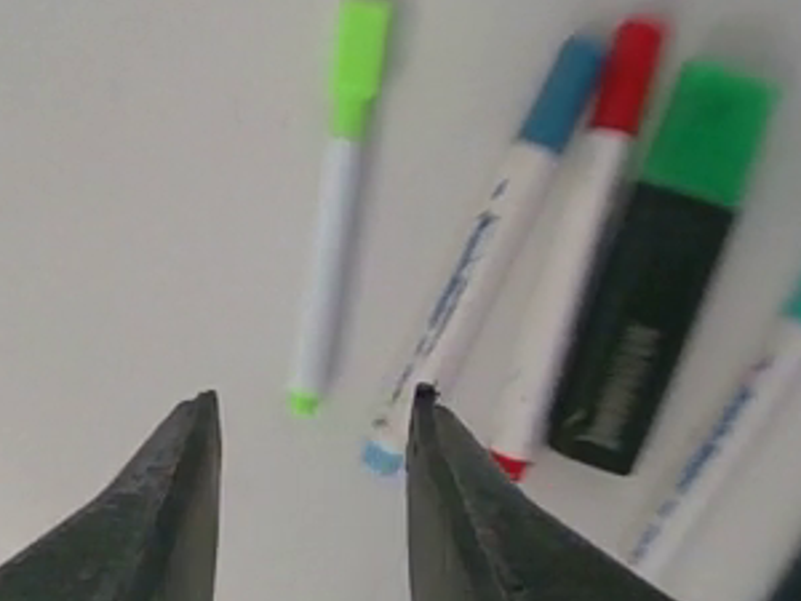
Q: 0.01m of clearance, enough for the green cap near column 698, row 164?
A: no
Q: Camera-to-green cap near column 698, row 164 range (meters)?
A: 0.285m
Q: Say the depth of the pen near column 361, row 36. Give it in meters.
A: 0.293m
